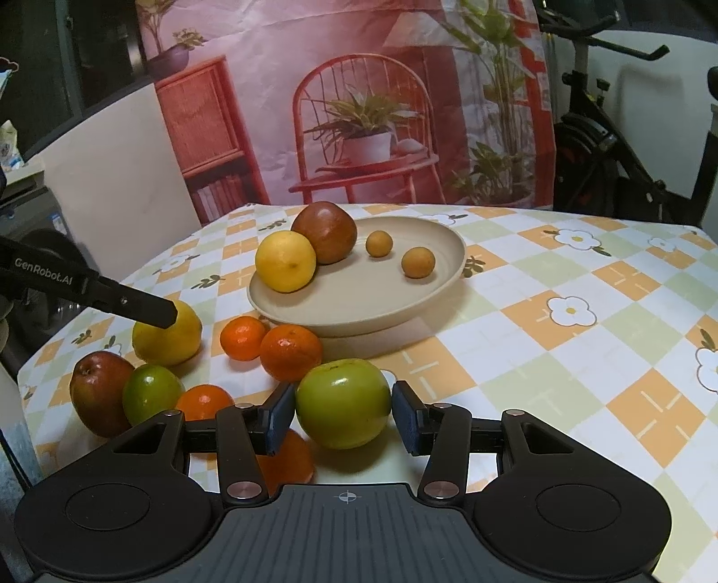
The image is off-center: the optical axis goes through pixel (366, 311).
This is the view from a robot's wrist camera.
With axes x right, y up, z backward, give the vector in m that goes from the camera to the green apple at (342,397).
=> (-0.001, -0.033, -0.129)
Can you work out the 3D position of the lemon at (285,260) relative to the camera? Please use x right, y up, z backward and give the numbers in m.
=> (-0.050, 0.045, -0.281)
